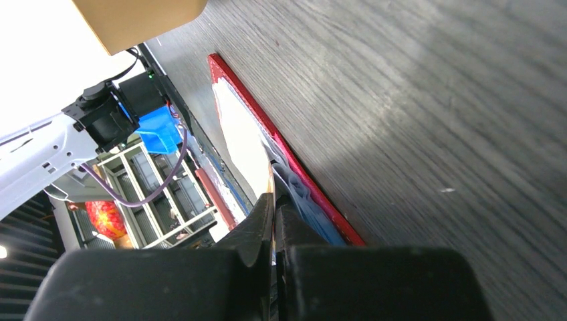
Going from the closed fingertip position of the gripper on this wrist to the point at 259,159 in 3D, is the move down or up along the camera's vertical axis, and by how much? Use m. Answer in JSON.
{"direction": "up", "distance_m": 0.021}

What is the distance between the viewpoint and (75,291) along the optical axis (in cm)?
3.0

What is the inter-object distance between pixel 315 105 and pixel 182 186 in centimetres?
424.8

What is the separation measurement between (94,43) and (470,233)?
2.741 feet

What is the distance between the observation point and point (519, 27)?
0.033 metres

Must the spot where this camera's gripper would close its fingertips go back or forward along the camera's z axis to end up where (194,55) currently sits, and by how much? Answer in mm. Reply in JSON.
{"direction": "forward", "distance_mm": 44}

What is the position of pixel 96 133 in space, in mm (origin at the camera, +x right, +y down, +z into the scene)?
(-275, -46, 431)

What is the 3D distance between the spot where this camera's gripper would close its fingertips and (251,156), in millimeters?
35

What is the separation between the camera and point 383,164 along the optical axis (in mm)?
71

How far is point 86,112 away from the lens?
0.414 metres

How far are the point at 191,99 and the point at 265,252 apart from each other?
287 millimetres

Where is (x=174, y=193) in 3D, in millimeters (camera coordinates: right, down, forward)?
(-1481, 415, 4064)

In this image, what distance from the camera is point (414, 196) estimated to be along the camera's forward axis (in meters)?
0.067

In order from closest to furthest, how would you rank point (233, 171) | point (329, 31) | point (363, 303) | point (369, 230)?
point (363, 303) → point (329, 31) → point (369, 230) → point (233, 171)

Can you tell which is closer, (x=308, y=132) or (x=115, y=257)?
(x=115, y=257)

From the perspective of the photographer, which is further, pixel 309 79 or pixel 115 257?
pixel 309 79

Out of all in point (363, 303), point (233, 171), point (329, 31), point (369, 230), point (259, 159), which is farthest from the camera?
point (233, 171)

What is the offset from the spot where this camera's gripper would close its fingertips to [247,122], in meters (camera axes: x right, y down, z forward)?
(-0.013, -0.039, -0.003)

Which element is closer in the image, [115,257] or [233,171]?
[115,257]

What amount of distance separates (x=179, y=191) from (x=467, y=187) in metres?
4.283

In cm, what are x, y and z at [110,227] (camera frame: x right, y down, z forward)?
(-217.7, 81.7, 368.8)

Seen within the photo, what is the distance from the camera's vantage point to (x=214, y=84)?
167 millimetres

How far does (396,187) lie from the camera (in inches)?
2.81

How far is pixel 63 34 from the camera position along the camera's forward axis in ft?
2.051

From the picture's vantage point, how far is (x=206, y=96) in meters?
0.238

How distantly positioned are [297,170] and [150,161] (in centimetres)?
450.8

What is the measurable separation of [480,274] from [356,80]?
5.0 centimetres
